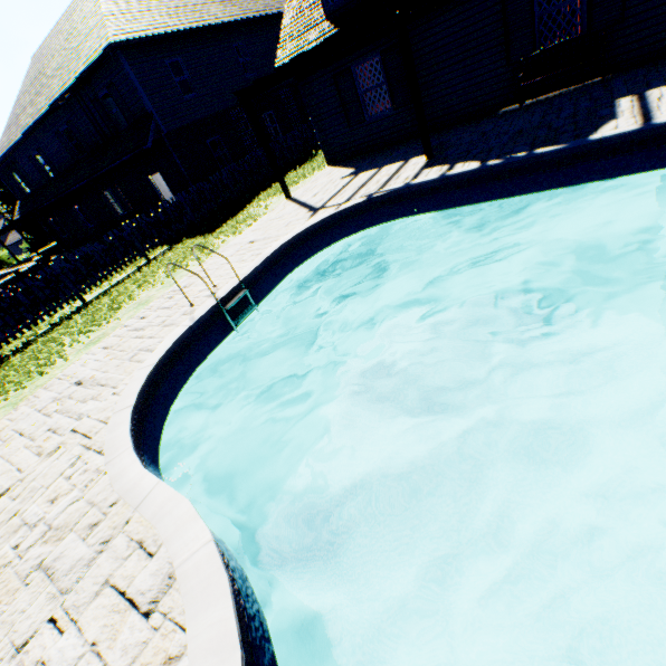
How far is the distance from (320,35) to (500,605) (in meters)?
14.4

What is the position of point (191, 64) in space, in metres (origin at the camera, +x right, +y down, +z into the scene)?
(-6.99, -13.26, 17.72)

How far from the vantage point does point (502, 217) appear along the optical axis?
7428 millimetres

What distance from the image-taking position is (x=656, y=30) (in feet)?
26.9

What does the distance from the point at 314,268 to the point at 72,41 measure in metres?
21.2

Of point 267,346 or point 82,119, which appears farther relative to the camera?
point 82,119

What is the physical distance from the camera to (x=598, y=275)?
720 centimetres

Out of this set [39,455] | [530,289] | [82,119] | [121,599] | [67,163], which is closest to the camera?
[121,599]

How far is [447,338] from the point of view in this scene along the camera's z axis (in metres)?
7.38

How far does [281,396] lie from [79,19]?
77.7 ft

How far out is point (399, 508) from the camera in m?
4.94

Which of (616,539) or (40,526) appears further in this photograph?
(616,539)

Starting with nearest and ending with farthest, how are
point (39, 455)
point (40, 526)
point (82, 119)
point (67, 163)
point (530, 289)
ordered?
point (40, 526) < point (39, 455) < point (530, 289) < point (82, 119) < point (67, 163)

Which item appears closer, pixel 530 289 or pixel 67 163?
pixel 530 289

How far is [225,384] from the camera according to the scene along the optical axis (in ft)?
22.6

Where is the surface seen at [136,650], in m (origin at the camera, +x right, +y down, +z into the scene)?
(-1.26, 2.05, 2.26)

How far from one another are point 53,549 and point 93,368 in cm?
390

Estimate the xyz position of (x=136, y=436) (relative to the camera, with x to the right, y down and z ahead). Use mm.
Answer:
(-2508, 1323, 4514)

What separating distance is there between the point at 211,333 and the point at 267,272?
1.94 m

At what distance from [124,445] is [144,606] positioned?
2.01 m

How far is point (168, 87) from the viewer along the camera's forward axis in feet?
54.9

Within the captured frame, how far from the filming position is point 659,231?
21.0 ft

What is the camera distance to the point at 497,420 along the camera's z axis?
5469 mm
